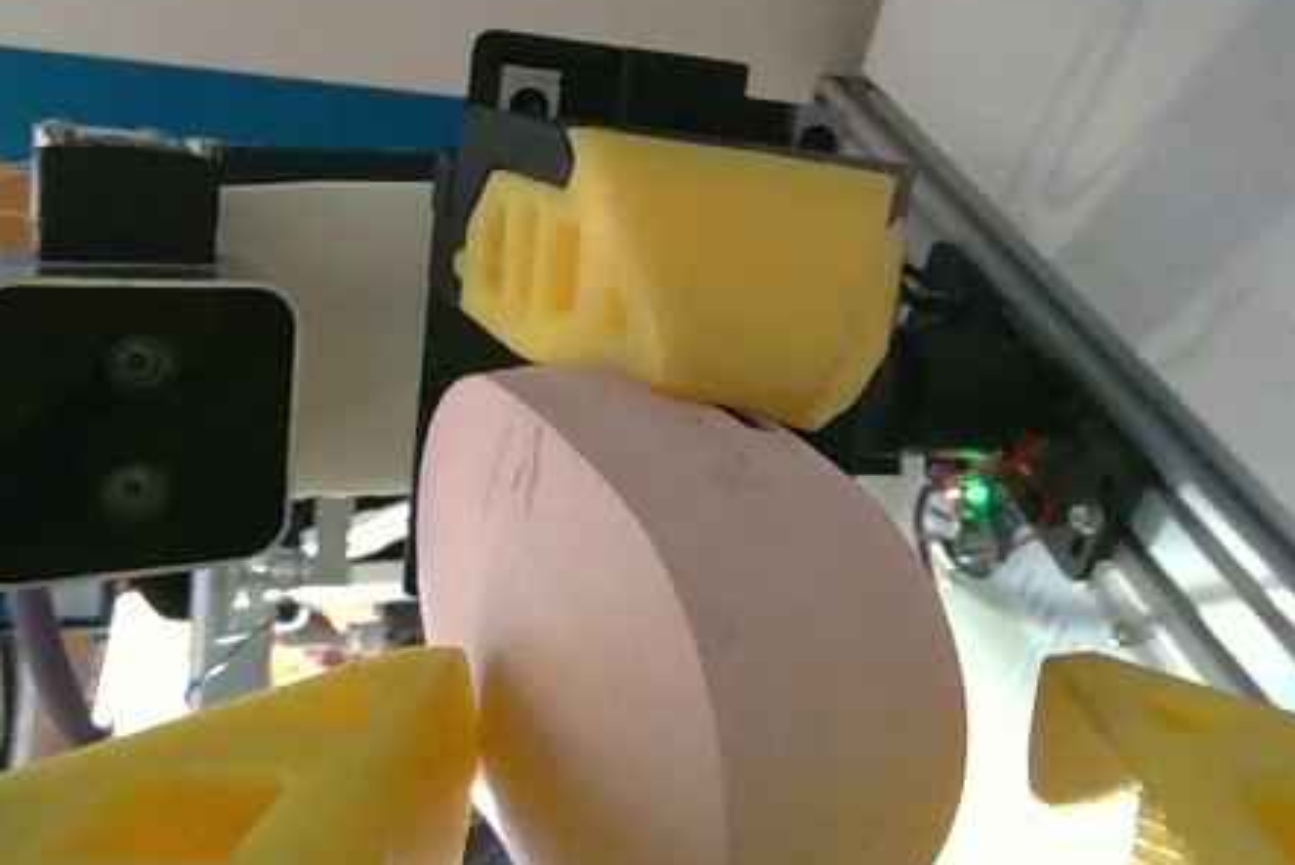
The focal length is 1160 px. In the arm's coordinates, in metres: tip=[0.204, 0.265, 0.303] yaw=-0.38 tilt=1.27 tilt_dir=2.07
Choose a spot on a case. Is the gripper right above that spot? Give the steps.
Case: pixel (687, 670)
Going straight down, the gripper lands at: (754, 699)
Gap right in the picture ≈ 0.016 m (as if seen from straight overhead; perspective puts the point's pixel left of the landing spot)
Gap up in the picture ≈ 0.004 m
Picture right, in the arm's axes = (cos(yaw), sin(yaw)) = (cos(-0.38), sin(-0.38)) = (0.929, -0.371)
Picture up, in the arm's axes = (-sin(yaw), cos(yaw)) = (0.371, 0.929)
Move = gap right × picture right + gap up × picture up = 0.016 × (0.929, -0.371) + 0.004 × (0.371, 0.929) = (0.016, -0.002) m
Target = tip + move = (0.204, 0.265) + (0.016, -0.002) = (0.220, 0.263) m
Distance to move = √(0.016² + (-0.002)²) = 0.016 m
Lined up (within 0.02 m)? 0.016 < 0.02, so yes
